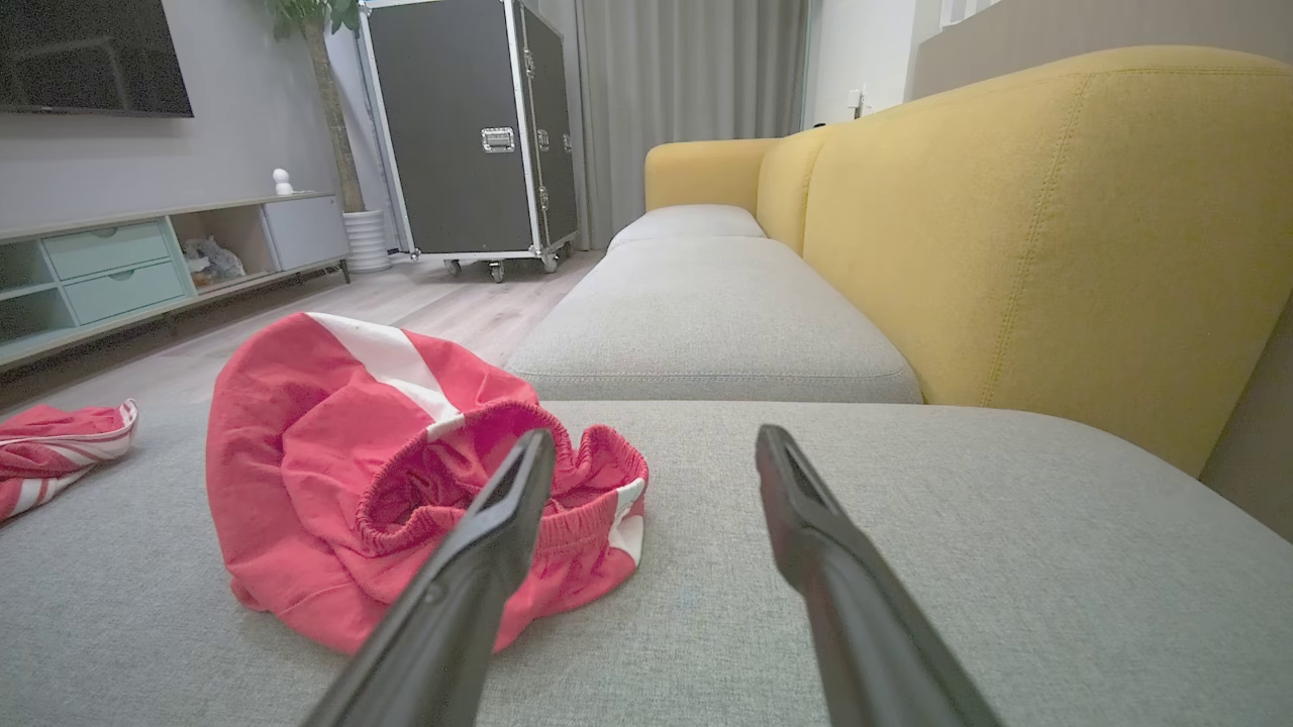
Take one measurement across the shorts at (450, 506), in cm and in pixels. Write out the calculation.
Actual span ≈ 21.3 cm
Endpoints: (207, 456), (639, 545)
Span in pixels = √((639 - 207)² + (545 - 456)²) = 441 px
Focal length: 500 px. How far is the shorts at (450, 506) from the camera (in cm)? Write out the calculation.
Depth = focal length × actual span / span in pixels = 500 × 21.3 / 441 = 24.1 cm
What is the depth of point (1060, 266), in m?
0.477
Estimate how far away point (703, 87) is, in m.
3.146
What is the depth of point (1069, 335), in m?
0.501
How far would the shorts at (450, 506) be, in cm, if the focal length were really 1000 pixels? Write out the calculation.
Depth = focal length × actual span / span in pixels = 1000 × 21.3 / 441 = 48.3 cm
